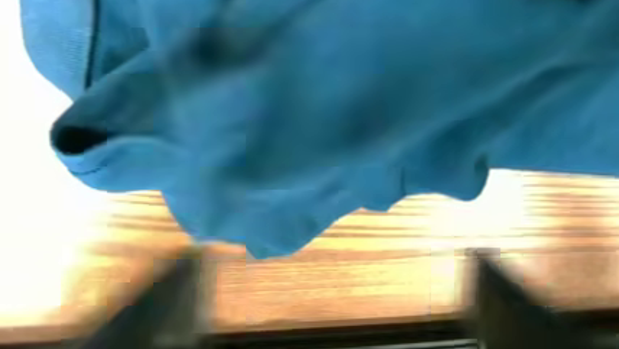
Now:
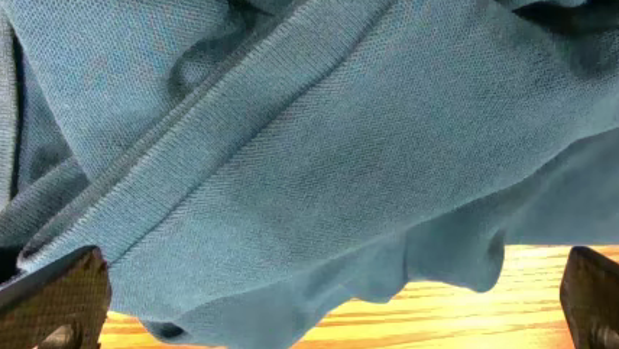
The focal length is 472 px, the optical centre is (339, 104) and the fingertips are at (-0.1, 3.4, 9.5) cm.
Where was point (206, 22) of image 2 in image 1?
out of view
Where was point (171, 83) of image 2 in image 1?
out of view
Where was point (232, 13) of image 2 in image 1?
out of view
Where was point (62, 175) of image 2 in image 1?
[132, 69]
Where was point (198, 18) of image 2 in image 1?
out of view
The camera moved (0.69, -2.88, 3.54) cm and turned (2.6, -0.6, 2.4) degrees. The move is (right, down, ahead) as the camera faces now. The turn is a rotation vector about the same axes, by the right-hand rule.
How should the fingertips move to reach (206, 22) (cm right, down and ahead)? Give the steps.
Match in image 1: out of view, so can't triangulate
Estimated depth ≈ 14.9 cm
Right of the camera = (x - centre x) * depth / focal length = (206 - 339) * 14.9 / 472 = -4.2 cm
Down from the camera = (y - centre y) * depth / focal length = (22 - 104) * 14.9 / 472 = -2.6 cm
Offset = (right, down, depth) - fingertips = (-4.2, -2.6, 14.9) - (-0.1, 3.4, 9.5) = (-4.1, -6.0, 5.4) cm
Between the fingers? no
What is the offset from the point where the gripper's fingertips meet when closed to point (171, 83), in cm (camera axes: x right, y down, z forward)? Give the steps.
Match in image 1: out of view, so can't triangulate
Estimated depth ≈ 15.4 cm
Right of the camera = (x - centre x) * depth / focal length = (171 - 339) * 15.4 / 472 = -5.5 cm
Down from the camera = (y - centre y) * depth / focal length = (83 - 104) * 15.4 / 472 = -0.7 cm
Offset = (right, down, depth) - fingertips = (-5.5, -0.7, 15.4) - (-0.1, 3.4, 9.5) = (-5.4, -4.1, 5.9) cm
Between the fingers? no
